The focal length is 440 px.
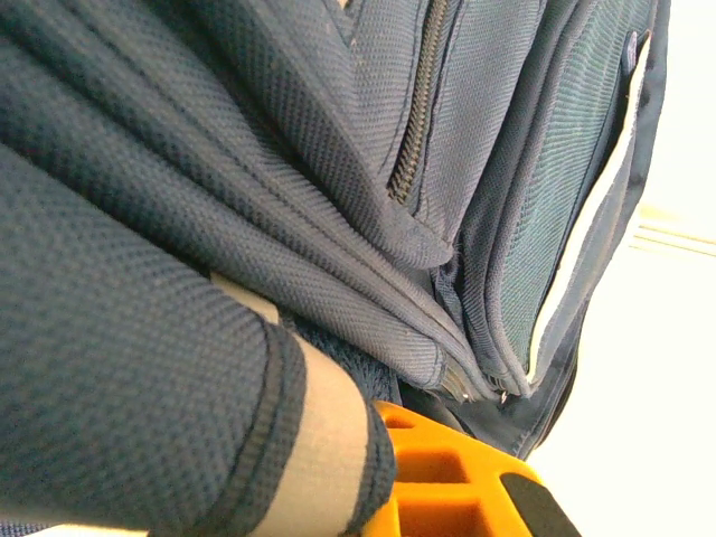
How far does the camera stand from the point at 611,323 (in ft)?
2.46

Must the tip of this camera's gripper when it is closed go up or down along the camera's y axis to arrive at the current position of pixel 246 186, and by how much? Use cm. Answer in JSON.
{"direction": "up", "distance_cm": 4.8}

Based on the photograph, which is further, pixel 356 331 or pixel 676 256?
pixel 676 256

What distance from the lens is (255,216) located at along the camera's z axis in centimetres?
7.8

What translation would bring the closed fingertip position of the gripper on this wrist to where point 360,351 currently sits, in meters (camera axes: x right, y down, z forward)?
(0.001, -0.013, 0.013)

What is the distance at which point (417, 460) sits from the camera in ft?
0.23

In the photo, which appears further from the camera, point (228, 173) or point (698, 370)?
point (698, 370)

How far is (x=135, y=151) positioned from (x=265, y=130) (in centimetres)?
2.5

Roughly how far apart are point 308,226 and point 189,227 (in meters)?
0.03

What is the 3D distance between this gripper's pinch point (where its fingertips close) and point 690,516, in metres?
0.74

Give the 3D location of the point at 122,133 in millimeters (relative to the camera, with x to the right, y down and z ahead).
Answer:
(-33, -19, 62)

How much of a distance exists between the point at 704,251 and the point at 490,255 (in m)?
0.79

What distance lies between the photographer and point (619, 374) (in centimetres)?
70.6

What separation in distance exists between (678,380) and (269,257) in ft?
2.63

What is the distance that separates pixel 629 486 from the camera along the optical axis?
63.3cm

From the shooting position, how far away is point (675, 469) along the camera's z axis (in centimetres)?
61.9

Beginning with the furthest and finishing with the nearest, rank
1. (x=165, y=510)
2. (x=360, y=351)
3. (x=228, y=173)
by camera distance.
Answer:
(x=360, y=351), (x=228, y=173), (x=165, y=510)

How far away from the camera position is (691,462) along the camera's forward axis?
0.61 metres

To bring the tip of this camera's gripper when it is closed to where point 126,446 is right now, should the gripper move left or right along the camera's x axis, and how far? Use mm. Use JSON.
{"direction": "left", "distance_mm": 23}

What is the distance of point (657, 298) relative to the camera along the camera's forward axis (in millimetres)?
734

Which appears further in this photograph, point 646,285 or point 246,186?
point 646,285

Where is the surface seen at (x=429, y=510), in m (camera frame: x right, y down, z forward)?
(0.010, 0.033, 0.058)

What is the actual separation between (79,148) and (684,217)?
95.5cm

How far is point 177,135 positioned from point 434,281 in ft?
0.33

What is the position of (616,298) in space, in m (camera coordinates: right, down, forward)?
(0.465, 0.057, 0.764)

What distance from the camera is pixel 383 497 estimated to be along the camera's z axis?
0.178 ft

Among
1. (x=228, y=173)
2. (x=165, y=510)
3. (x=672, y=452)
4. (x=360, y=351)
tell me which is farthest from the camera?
(x=672, y=452)
